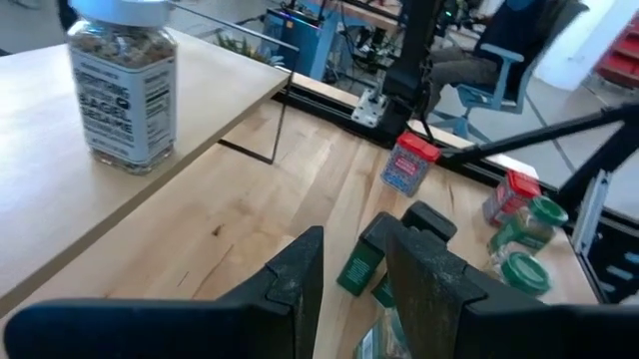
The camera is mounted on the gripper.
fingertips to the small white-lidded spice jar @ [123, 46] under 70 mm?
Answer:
No
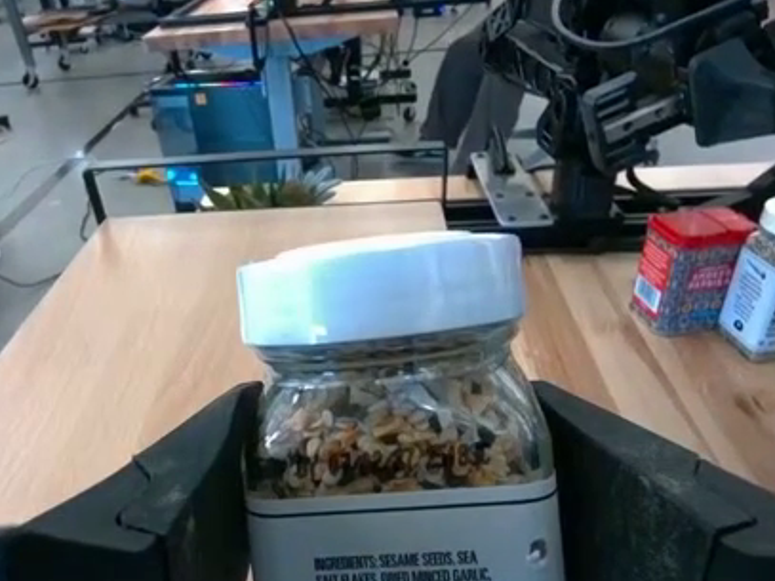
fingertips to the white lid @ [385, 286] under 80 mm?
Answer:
Yes
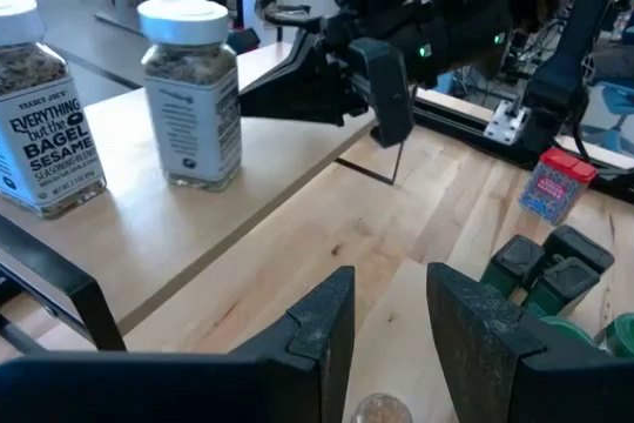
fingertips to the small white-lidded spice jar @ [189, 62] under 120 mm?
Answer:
No
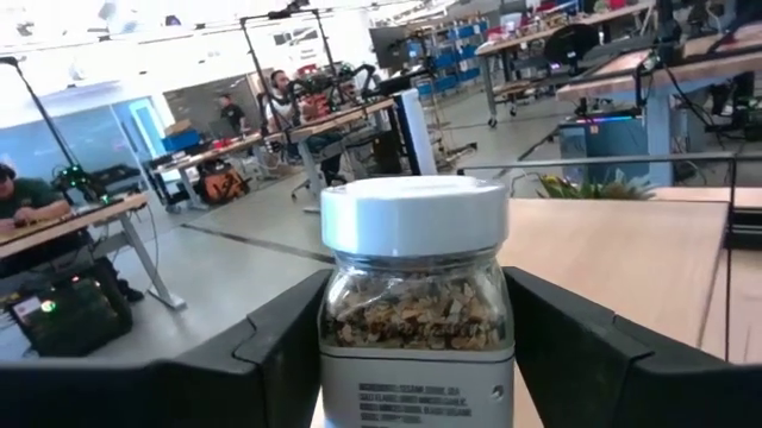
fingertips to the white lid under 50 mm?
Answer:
Yes
